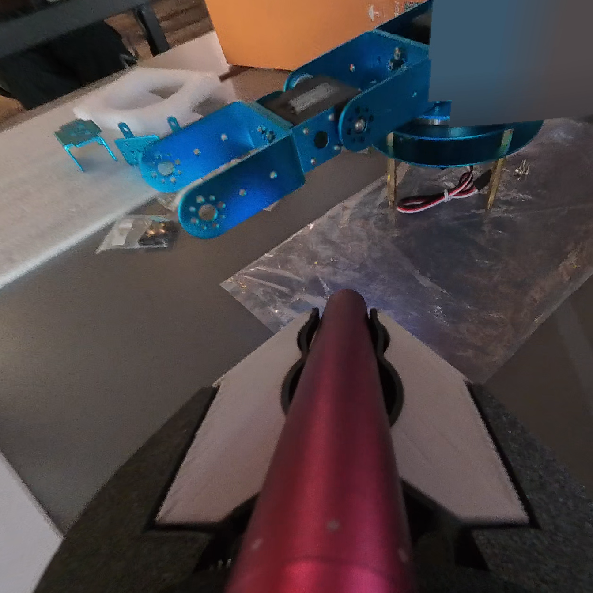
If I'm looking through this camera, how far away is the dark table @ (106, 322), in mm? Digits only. 263
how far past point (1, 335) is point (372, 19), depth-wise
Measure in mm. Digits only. 106
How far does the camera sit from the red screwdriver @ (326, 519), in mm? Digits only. 45
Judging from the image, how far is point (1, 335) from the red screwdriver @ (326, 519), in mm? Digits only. 308
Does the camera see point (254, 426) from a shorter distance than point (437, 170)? Yes
